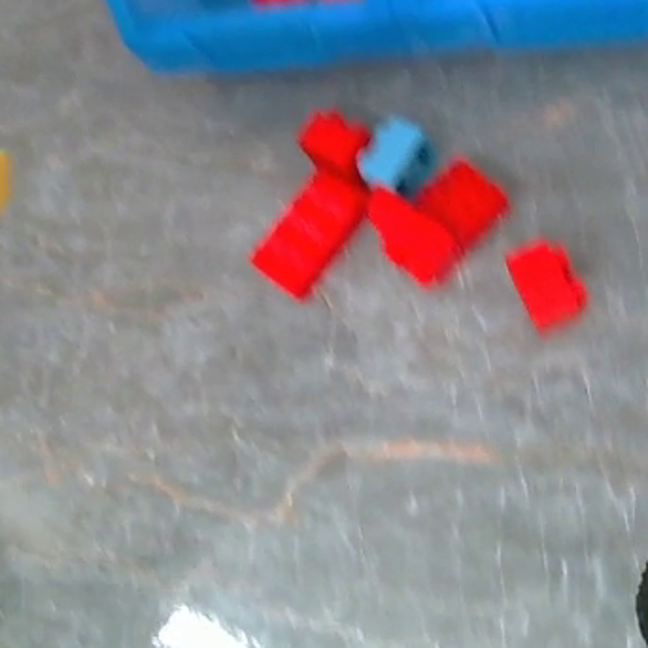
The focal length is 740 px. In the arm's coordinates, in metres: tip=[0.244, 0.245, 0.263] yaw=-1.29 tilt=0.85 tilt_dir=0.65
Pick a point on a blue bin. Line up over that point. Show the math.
Blue bin: pixel (165, 10)
Where the gripper would land: (534, 536)
Offset right in the image ≈ -0.170 m
Offset up in the image ≈ 0.282 m
Image right, in the arm's axes = (cos(yaw), sin(yaw)) = (cos(-1.29), sin(-1.29)) = (0.277, -0.961)
Image up, in the arm's axes = (-sin(yaw), cos(yaw)) = (0.961, 0.277)
Move = offset right × image right + offset up × image up = -0.170 × (0.277, -0.961) + 0.282 × (0.961, 0.277) = (0.224, 0.241) m
New position = tip + move = (0.244, 0.245) + (0.224, 0.241) = (0.468, 0.486) m
Distance to move = √(0.224² + 0.241²) = 0.329 m
Lined up to begin with (within 0.02 m)? 0.329 ≥ 0.02, so no
